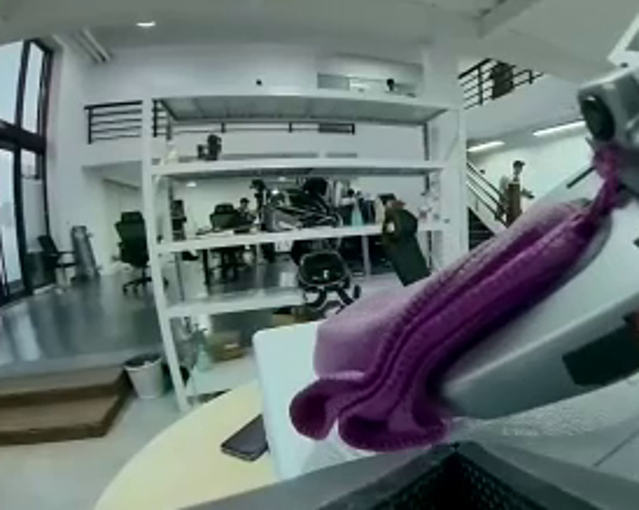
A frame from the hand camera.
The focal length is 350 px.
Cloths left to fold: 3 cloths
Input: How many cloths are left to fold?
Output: There are 3 cloths left to fold.
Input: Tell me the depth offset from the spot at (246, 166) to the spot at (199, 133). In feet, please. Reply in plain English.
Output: About 17.2 ft.
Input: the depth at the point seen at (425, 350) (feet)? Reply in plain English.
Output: About 0.4 ft.
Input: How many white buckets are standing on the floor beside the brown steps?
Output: There is one white bucket beside the steps.
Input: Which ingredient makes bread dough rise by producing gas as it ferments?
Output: Yeast
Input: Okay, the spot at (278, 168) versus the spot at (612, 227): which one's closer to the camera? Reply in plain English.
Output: Closer: the spot at (612, 227)
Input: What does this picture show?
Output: A purple cloth lies draped over a pale surface in the foreground, with a white shelving unit and a bright, open workspace behind it.
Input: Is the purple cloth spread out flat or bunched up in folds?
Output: The purple cloth is bunched up in folds.
